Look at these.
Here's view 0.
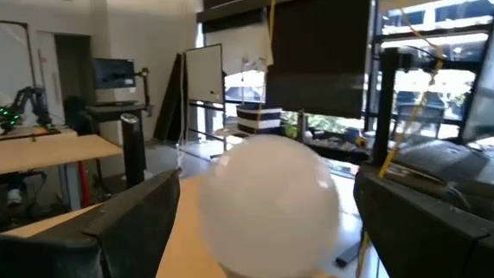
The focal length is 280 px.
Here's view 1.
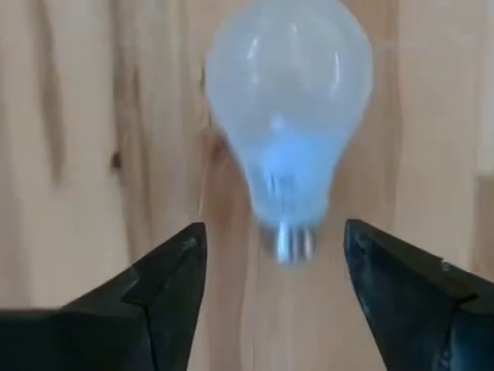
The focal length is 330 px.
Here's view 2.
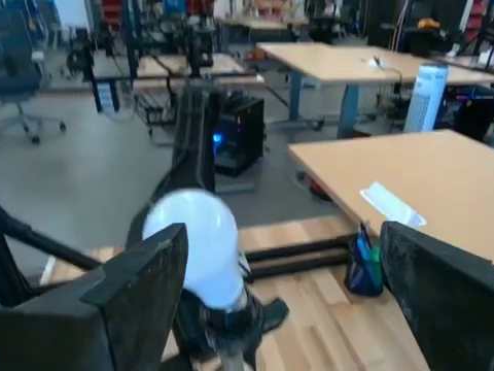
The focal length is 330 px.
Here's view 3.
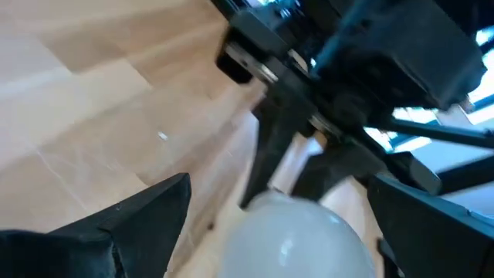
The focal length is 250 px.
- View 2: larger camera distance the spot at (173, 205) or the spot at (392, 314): the spot at (392, 314)
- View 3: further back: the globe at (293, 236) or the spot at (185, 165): the spot at (185, 165)
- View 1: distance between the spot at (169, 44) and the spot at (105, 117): 4 cm
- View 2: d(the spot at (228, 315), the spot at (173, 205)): 10 cm
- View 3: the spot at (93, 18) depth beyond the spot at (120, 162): 6 cm
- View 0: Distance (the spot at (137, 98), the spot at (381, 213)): 325 cm
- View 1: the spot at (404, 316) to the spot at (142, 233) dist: 11 cm
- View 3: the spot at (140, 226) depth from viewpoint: 7 cm
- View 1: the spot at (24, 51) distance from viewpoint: 14 cm
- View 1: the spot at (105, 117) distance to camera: 15 cm
